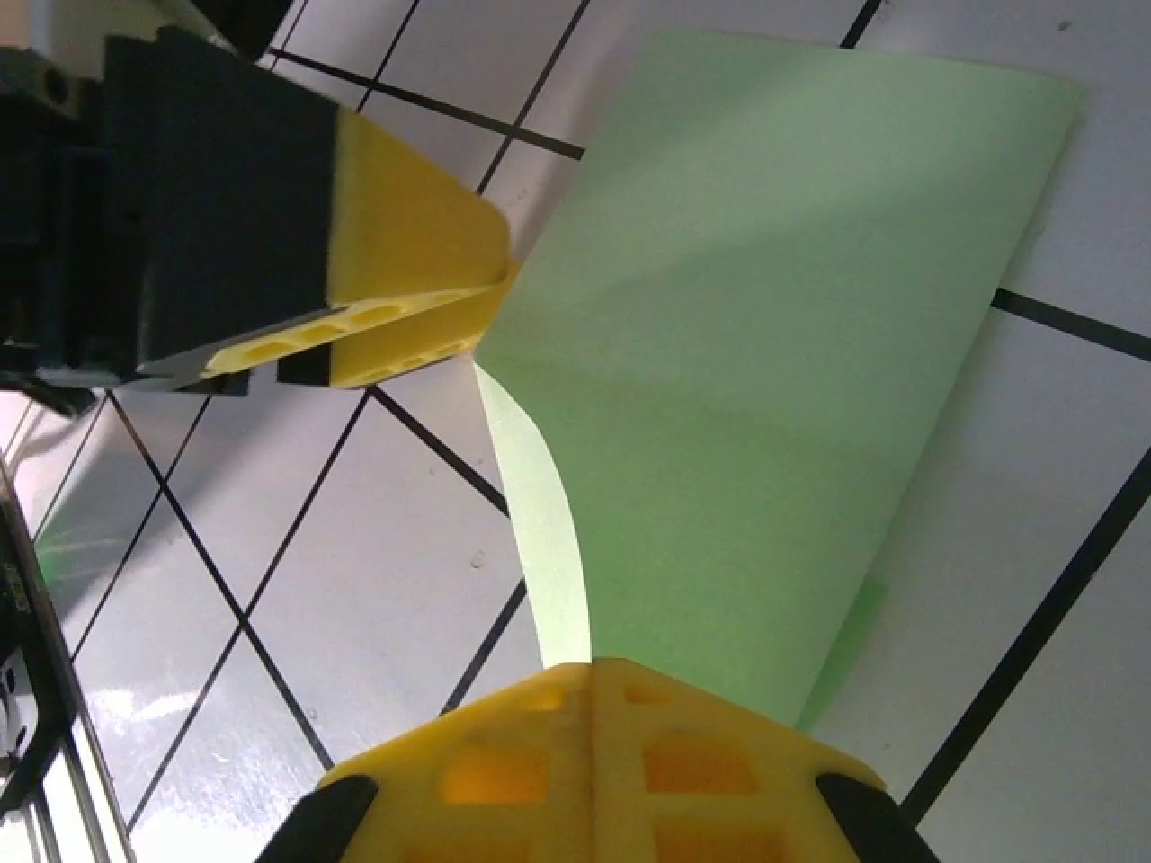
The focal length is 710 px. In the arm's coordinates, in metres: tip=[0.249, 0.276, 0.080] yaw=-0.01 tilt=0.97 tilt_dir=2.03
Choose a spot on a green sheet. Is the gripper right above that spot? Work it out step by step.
Green sheet: at (732, 333)
Going straight down, the gripper lands at: (764, 699)
Gap right in the image: about 0.003 m
Gap up in the image: about 0.080 m
Image right, in the arm's axes = (cos(yaw), sin(yaw)) = (cos(-0.01), sin(-0.01)) = (1.000, -0.010)
Image up, in the arm's axes = (-sin(yaw), cos(yaw)) = (0.010, 1.000)
Move = gap right * image right + gap up * image up = 0.003 * (1.000, -0.010) + 0.080 * (0.010, 1.000) = (0.004, 0.080) m
Target = tip + move = (0.249, 0.276) + (0.004, 0.080) = (0.253, 0.356) m
Length of the move = sqrt(0.004^2 + 0.080^2) = 0.080 m
Lined up (within 0.02 m)? 0.080 >= 0.02, so no
